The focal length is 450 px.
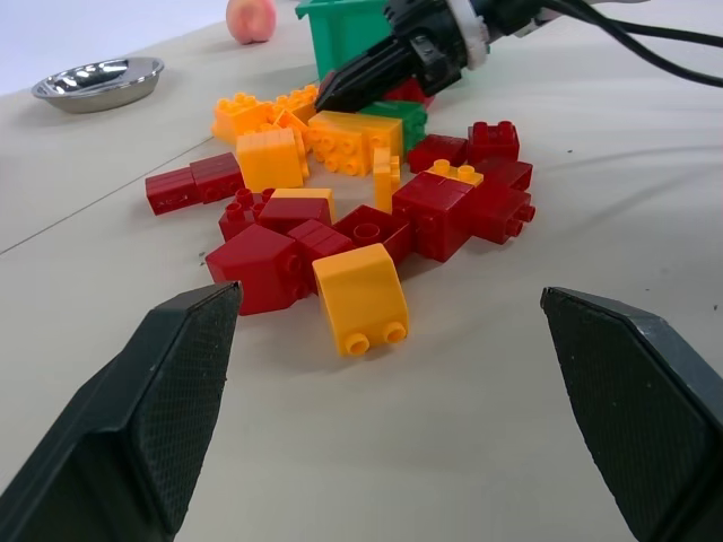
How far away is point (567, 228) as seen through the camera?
0.229 meters

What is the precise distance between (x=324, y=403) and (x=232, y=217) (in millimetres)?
117

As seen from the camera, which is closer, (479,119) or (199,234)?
(199,234)

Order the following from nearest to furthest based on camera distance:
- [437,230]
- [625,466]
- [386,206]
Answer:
[625,466] < [437,230] < [386,206]

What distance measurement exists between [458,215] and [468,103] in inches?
8.31

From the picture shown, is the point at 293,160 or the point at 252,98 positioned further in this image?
the point at 252,98

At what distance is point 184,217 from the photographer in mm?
277

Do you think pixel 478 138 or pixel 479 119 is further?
pixel 479 119

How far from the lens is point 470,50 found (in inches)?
10.68

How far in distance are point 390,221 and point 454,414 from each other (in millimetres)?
97

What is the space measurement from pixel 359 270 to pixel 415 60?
7.04 inches

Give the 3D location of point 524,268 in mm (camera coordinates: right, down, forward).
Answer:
(76, -2, 208)

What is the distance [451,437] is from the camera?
142 millimetres

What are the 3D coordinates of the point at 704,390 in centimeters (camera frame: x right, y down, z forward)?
(4.7, 1.6, 6.1)

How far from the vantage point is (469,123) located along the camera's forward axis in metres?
0.346

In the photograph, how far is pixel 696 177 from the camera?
0.252 metres

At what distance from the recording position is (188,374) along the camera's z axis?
7.1cm

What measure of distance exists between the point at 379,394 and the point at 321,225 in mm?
80

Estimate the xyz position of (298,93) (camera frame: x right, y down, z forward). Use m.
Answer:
(-0.050, -0.143, 0.351)

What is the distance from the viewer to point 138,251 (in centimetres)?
25.6

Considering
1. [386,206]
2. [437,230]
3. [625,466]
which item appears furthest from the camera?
[386,206]

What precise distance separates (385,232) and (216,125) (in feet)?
0.715

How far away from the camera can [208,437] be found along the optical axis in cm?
8.0
